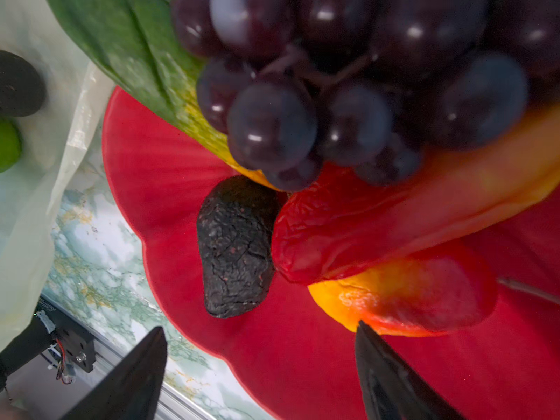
Input: Was the camera aimed too far right to have the red flower-shaped plate seen at 501,368 centred? Answer in JSON.
Output: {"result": "no"}
Input: Of the two upright gridlines in a rule-of-thirds overlay, which one, left or right, is closer to the red flower-shaped plate seen at 501,368? Answer in JSON.
Output: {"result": "right"}
